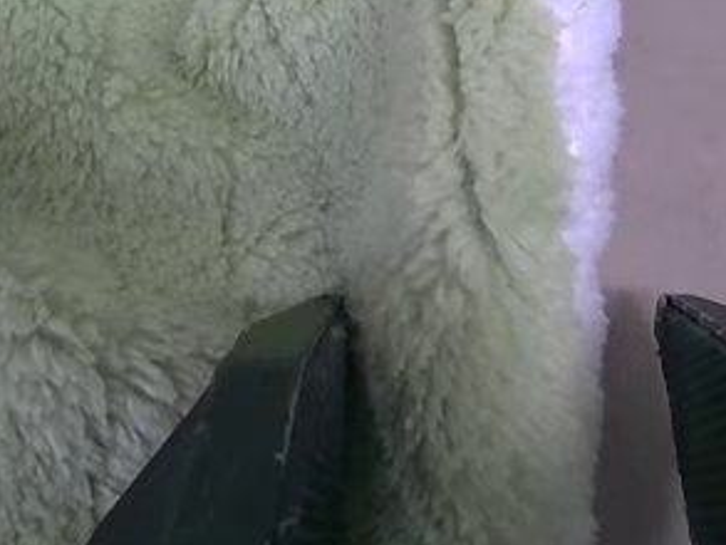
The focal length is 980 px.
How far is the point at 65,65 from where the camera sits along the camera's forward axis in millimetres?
106

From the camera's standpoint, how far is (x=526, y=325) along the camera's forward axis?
0.284 ft

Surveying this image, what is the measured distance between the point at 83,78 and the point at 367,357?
1.79 inches

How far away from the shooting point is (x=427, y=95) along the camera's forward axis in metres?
0.094

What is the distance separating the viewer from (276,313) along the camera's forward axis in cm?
9.0

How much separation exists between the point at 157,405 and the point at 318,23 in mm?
42

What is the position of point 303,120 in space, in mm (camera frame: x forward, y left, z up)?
(101, 6, 16)

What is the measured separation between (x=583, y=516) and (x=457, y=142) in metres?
0.036

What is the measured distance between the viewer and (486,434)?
8.4 cm

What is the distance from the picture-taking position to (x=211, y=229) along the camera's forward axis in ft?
0.325

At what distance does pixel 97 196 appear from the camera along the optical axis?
3.93 inches

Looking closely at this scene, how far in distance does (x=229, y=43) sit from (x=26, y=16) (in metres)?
0.023

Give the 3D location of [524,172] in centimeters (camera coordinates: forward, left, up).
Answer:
(9.3, -1.5, 1.0)

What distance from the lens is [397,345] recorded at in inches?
3.40

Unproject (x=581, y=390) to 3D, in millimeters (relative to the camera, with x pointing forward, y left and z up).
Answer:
(90, -20, -11)

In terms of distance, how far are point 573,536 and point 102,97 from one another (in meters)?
0.065

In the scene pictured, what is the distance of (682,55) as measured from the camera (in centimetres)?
10.8

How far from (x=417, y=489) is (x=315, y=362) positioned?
1.5cm
